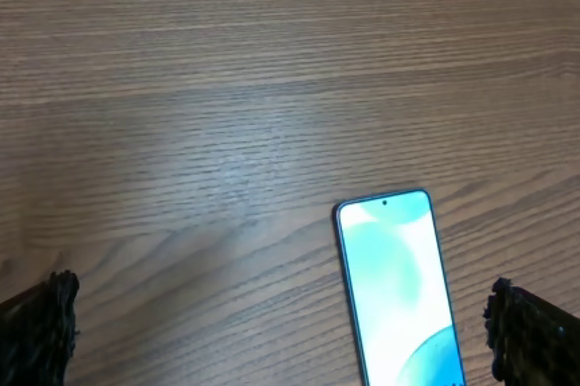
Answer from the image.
Am I, at my fingertips, closer than 7.6 inches to the phone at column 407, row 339?
Answer:
No
